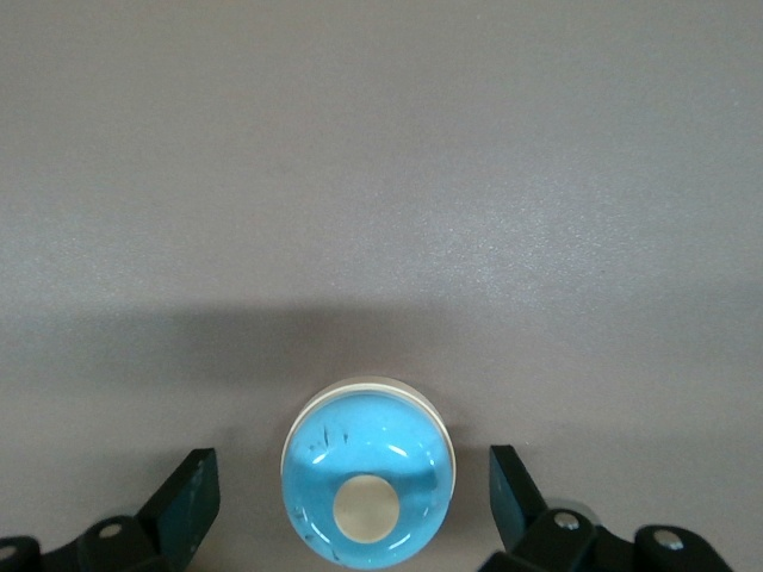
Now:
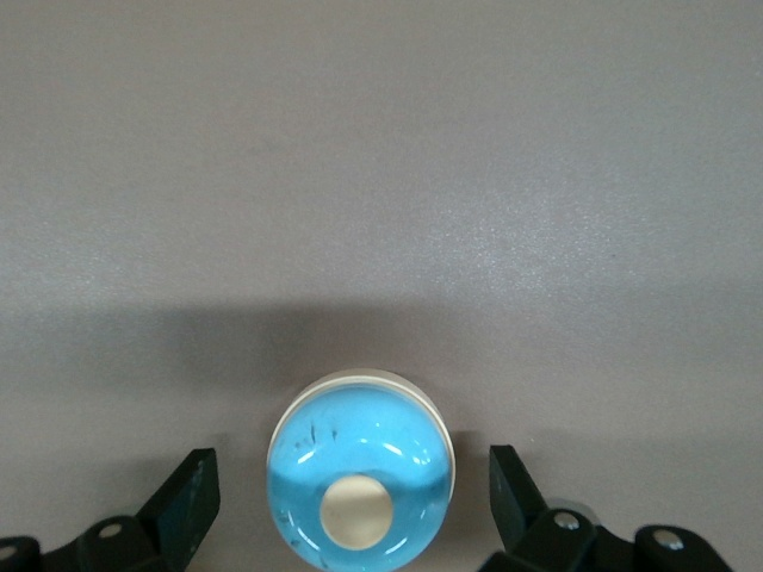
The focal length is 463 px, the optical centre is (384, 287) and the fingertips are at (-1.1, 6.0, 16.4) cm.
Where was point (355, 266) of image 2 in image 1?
[363, 280]
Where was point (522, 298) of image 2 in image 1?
[518, 311]
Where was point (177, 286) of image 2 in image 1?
[189, 294]
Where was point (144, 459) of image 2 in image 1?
[155, 455]
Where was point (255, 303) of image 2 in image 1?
[268, 313]
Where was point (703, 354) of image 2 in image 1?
[686, 363]
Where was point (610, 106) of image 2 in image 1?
[601, 132]
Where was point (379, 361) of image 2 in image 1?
[385, 369]
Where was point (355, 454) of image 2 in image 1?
[365, 456]
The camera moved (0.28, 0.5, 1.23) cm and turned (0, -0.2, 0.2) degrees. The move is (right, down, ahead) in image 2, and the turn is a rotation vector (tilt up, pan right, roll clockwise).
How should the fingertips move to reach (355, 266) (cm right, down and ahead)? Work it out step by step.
Same point in image 1: (363, 280)
Lens distortion: small
Without the rotation = (363, 280) rotated by (0, 0.2, -0.2) degrees = (365, 280)
Shift in y = 280 - 266 = 14 px
Pixels from centre = 280 - 287 = -7 px
Depth = (focal length * move down - pixels from centre * move ahead) / shift = (463 * 0.5 - (-7) * 1.23) / 14 = (231.5 - (-8.61)) / 14 = 240.11 / 14 = 17.2 cm
Right of the camera = (x - centre x) * depth / focal length = (355 - 384) * 17.2 / 463 = -1.1 cm
Down from the camera = (y - centre y) * depth / focal length = (266 - 287) * 17.2 / 463 = -0.8 cm
From the fingertips = (right, down, depth) - fingertips = (-1.1, -0.8, 17.2) - (-1.1, 6.0, 16.4) = (0.0, -6.8, 0.8) cm
Between the fingers? no
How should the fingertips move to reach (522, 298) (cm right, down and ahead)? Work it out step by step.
Same point in image 1: (518, 311)
Lens distortion: small
Without the rotation = (518, 311) rotated by (0, 0.2, -0.2) degrees = (520, 311)
Shift in y = 311 - 298 = 13 px
Pixels from centre = 311 - 287 = 24 px
Depth = (focal length * move down - pixels from centre * move ahead) / shift = (463 * 0.5 - 24 * 1.23) / 13 = (231.5 - 29.52) / 13 = 201.98 / 13 = 15.5 cm
Right of the camera = (x - centre x) * depth / focal length = (522 - 384) * 15.5 / 463 = 4.6 cm
Down from the camera = (y - centre y) * depth / focal length = (298 - 287) * 15.5 / 463 = 0.4 cm
From the fingertips = (right, down, depth) - fingertips = (4.6, 0.4, 15.5) - (-1.1, 6.0, 16.4) = (5.7, -5.6, -0.9) cm
Between the fingers? no
